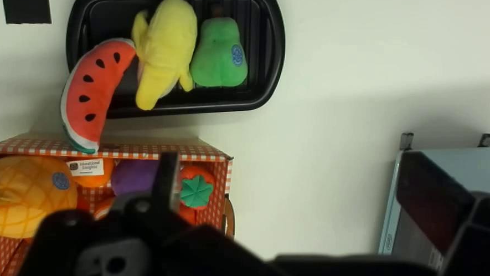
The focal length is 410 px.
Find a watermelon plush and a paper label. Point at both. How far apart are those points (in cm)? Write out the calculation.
Watermelon plush: pixel (102, 66), depth ≈ 42.6 cm
Paper label: pixel (82, 167), depth ≈ 46.7 cm
Gap across the image ≈ 11.7 cm
Depth gap = 46.7 - 42.6 = 4.1 cm
Distance = √(gap across the image² + depth gap²) = √(11.7² + 4.1²) = 12.4 cm
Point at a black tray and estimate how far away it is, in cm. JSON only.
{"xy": [107, 6], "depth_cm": 46.3}
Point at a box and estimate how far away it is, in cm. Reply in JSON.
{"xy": [197, 152], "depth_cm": 45.9}
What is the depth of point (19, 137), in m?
0.460
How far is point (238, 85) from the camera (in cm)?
51.8
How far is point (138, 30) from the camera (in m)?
0.460
